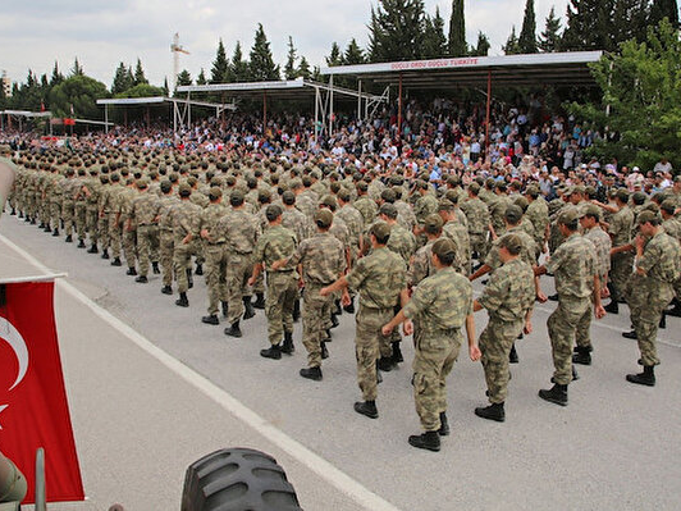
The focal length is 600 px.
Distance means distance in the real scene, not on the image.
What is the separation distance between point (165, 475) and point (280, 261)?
114 inches

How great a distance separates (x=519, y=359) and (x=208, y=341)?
385 cm

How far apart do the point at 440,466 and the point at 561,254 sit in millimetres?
2761

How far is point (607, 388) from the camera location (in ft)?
21.4

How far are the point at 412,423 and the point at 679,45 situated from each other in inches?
677

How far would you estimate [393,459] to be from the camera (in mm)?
4925

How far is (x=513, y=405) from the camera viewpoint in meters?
6.09

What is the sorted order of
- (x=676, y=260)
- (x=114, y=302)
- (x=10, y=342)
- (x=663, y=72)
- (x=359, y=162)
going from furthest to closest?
(x=359, y=162) → (x=663, y=72) → (x=114, y=302) → (x=676, y=260) → (x=10, y=342)

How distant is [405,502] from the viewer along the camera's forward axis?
4316 millimetres

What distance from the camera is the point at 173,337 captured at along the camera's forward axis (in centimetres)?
766

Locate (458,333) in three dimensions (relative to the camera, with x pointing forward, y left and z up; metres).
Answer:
(5.19, -1.01, -0.67)

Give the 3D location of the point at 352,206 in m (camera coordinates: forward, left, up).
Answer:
(9.68, -0.19, 0.78)

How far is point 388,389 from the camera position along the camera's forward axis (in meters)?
6.39

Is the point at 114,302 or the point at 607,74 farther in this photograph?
the point at 607,74

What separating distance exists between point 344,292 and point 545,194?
34.7 feet

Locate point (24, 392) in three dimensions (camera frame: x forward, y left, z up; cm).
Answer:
(312, 165, -72)

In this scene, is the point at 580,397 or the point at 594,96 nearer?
the point at 580,397

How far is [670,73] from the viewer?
17.4 meters

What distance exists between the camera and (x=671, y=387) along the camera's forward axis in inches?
259

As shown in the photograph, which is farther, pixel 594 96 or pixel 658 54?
pixel 594 96

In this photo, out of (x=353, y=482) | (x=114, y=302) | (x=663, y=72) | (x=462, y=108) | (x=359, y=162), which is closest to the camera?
(x=353, y=482)

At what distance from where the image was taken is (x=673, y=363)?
7.32 m

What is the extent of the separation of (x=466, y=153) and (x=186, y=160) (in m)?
9.63
